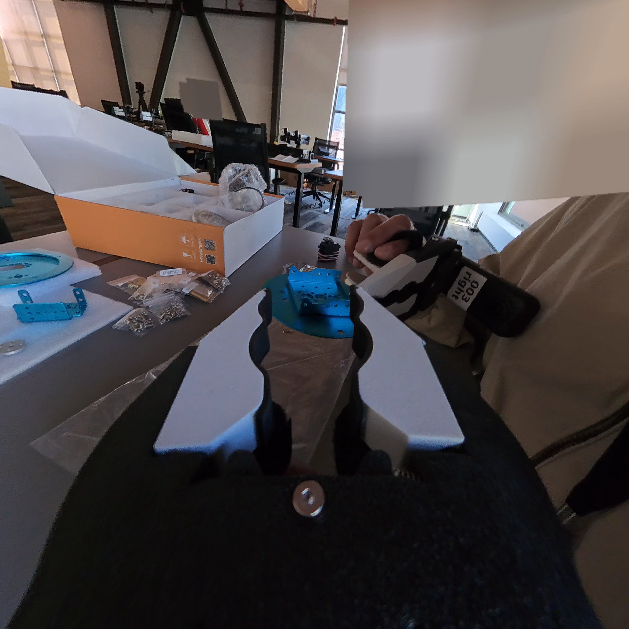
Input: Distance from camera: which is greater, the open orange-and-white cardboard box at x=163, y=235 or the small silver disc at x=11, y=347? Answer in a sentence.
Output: Comparing the open orange-and-white cardboard box at x=163, y=235 with the small silver disc at x=11, y=347, the object at greater depth is the open orange-and-white cardboard box.
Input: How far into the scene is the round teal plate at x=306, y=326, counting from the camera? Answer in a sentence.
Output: The distance from the camera to the round teal plate at x=306, y=326 is 15.5 centimeters.
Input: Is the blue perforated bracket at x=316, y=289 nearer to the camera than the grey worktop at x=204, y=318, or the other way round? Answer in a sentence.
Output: Checking the grey worktop at x=204, y=318 against the blue perforated bracket at x=316, y=289, the one with less depth is the blue perforated bracket.
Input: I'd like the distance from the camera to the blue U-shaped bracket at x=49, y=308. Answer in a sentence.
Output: The range from the camera to the blue U-shaped bracket at x=49, y=308 is 29.1 centimeters.
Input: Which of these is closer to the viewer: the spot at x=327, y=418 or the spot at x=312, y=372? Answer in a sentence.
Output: When the spot at x=327, y=418 and the spot at x=312, y=372 are compared by distance to the camera, the closer is the spot at x=327, y=418.
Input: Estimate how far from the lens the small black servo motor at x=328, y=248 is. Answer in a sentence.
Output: The camera sees the small black servo motor at x=328, y=248 at a depth of 55.6 centimeters.
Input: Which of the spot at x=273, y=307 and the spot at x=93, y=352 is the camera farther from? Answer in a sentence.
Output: Of the spot at x=273, y=307 and the spot at x=93, y=352, the one with the larger depth is the spot at x=93, y=352.
